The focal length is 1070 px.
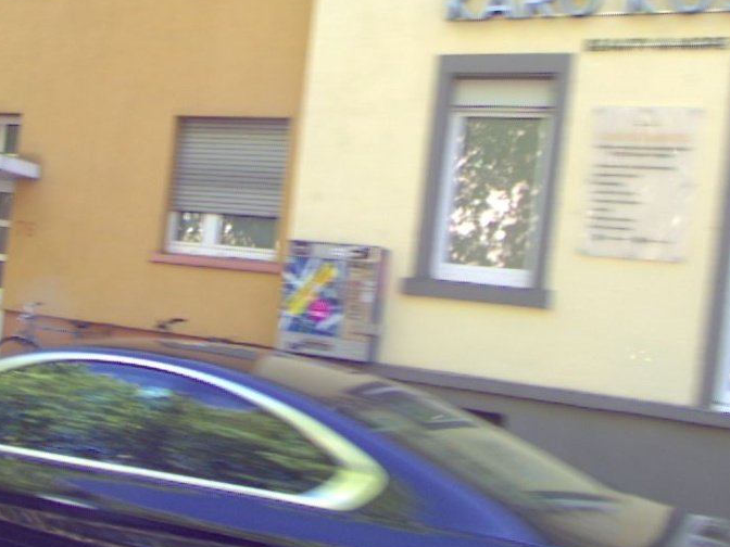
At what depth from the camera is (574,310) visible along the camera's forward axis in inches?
372

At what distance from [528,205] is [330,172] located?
1834 mm

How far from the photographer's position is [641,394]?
363 inches

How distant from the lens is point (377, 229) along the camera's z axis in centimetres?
1013

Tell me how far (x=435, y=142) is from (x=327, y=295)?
164cm

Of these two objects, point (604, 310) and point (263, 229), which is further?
point (263, 229)

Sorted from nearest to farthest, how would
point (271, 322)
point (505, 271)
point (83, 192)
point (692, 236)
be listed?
1. point (692, 236)
2. point (505, 271)
3. point (271, 322)
4. point (83, 192)

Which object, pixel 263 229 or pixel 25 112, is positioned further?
pixel 25 112

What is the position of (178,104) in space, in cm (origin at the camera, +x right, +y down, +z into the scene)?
(-209, -182, 1190)

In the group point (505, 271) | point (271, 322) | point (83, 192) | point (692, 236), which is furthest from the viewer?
point (83, 192)

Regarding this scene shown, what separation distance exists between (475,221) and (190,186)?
3476 millimetres

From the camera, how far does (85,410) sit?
4.94m

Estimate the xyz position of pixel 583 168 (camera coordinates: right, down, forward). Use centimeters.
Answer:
(178, -84, 956)

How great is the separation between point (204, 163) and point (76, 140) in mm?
1712

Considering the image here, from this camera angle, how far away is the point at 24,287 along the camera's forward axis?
1245 cm

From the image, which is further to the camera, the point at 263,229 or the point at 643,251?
the point at 263,229

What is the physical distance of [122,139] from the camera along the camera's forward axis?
12.1 m

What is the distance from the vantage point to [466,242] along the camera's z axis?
10029mm

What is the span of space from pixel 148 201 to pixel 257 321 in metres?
1.94

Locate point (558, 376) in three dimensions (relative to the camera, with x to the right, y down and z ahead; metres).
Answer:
(1.58, 0.84, 9.46)

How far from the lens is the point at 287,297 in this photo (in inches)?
396

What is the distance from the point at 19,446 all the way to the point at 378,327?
6.36m

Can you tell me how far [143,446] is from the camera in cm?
358
